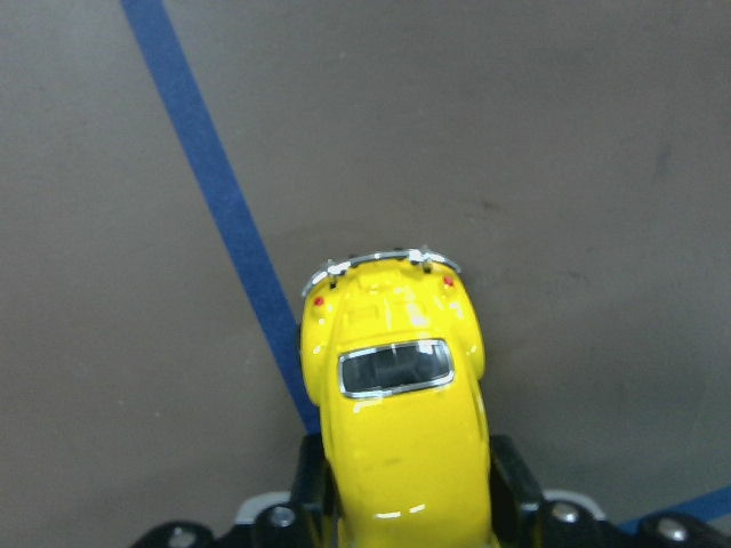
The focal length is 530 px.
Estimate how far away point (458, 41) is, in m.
0.14
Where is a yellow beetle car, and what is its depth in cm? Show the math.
Position in the image: (392, 351)
Edge pixels: (317, 405), (480, 396)
Size in pixels = √((480 - 317)² + (405 - 396)²) = 163 px
Physical size ≈ 4.1 cm
Distance from the camera = focal length · physical size / size in pixels = 530 · 4.1 / 163 = 13.3 cm
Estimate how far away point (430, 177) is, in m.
0.14
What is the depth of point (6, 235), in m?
0.15
